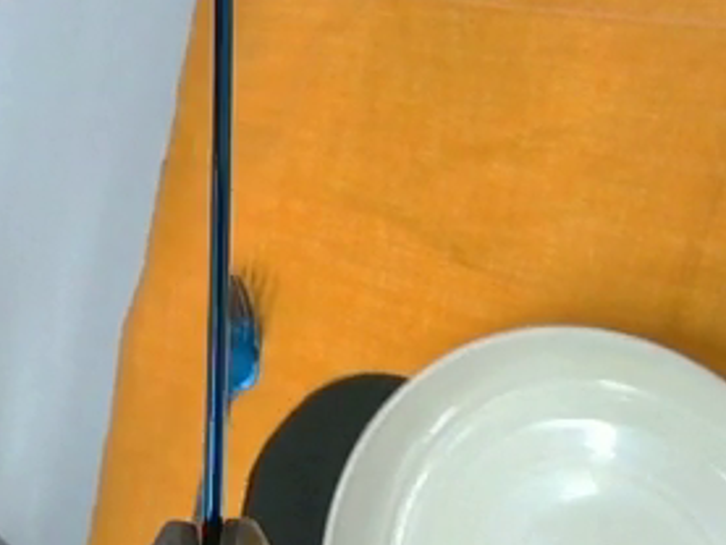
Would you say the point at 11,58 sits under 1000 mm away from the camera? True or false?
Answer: True.
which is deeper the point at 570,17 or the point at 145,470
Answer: The point at 145,470.
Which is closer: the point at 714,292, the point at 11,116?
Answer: The point at 714,292.
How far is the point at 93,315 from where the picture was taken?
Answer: Around 563 mm.
